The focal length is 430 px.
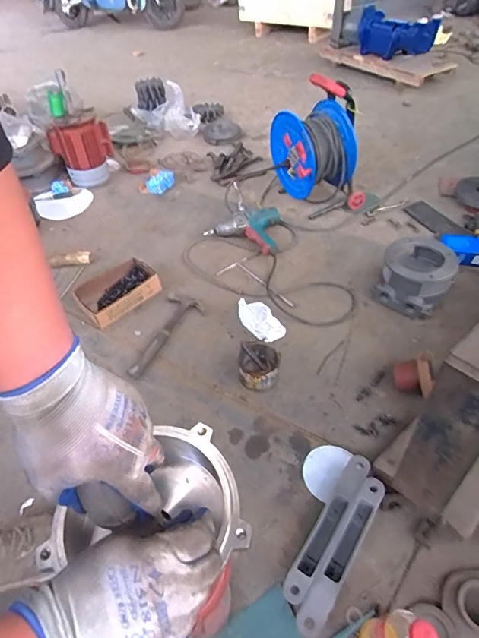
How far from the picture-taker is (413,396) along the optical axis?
3.467 feet

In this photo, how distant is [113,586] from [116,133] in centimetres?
217.8

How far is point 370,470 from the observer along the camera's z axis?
0.900 m

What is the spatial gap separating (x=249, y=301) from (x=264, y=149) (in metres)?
0.989

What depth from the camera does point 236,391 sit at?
1080mm

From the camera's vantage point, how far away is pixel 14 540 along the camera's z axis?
798mm

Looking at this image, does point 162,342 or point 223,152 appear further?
point 223,152

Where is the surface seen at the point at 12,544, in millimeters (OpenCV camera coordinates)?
(-419, 418, 791)

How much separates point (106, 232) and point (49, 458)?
4.548 ft

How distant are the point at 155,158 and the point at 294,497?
5.376ft

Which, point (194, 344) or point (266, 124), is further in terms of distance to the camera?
point (266, 124)

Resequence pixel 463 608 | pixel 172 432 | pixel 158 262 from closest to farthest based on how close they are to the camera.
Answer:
pixel 172 432, pixel 463 608, pixel 158 262

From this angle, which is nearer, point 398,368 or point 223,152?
point 398,368

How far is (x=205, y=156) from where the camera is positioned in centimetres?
194.3

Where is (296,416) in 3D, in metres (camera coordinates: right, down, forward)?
(0.137, 0.237, 1.037)

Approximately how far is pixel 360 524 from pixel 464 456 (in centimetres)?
26.9

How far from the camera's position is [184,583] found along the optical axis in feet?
1.063

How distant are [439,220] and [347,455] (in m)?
1.052

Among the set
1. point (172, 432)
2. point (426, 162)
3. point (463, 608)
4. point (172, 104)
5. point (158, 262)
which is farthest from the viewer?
point (172, 104)

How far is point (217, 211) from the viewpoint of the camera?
164.6 centimetres

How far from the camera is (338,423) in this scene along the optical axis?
1.015 metres

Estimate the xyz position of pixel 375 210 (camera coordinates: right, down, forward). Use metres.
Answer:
(0.517, -0.410, 1.622)

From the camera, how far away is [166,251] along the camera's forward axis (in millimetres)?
1499
